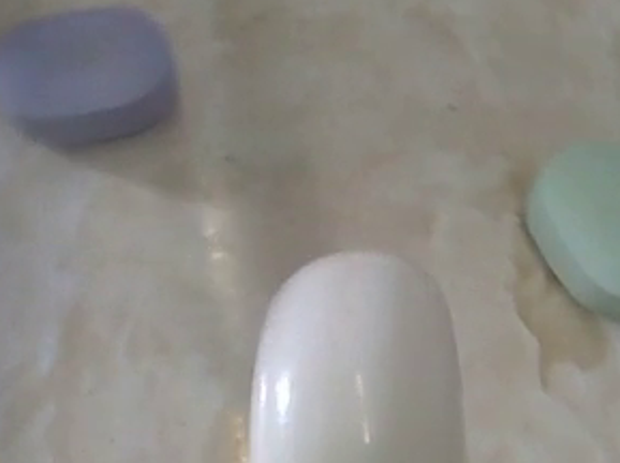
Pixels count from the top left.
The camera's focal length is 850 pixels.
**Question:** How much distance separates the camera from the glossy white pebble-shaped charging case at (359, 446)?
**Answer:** 7.1 centimetres.

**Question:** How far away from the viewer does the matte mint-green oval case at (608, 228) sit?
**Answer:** 26.5 centimetres.

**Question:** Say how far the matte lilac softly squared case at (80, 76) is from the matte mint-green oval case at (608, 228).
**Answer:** 17.5 centimetres.

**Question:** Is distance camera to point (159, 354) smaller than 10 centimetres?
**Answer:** No.

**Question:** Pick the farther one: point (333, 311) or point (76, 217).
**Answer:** Point (76, 217).

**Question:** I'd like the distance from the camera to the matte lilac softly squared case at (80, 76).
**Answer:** 27.7 centimetres.

